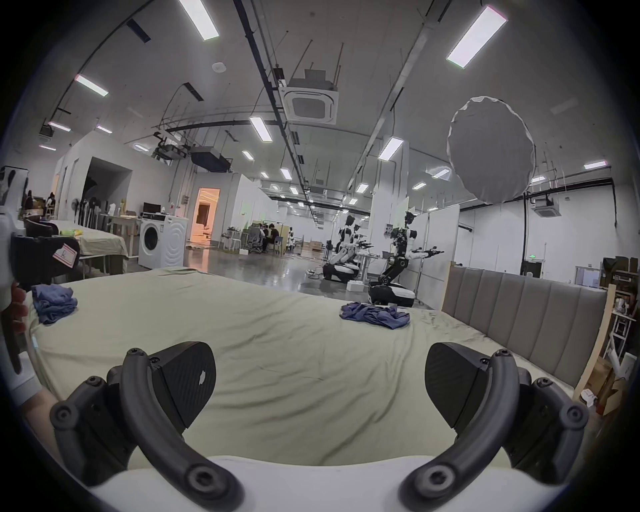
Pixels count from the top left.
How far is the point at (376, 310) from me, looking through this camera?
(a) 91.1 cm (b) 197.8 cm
(a)

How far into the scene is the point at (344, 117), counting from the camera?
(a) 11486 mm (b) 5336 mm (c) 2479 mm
(b)

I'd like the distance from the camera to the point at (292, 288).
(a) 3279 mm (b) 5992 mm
(a)

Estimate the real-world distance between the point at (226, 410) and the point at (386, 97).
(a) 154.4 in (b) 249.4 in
(b)

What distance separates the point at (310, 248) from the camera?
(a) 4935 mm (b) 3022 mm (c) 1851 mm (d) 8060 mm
(d)

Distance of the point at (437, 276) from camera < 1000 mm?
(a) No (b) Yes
(a)

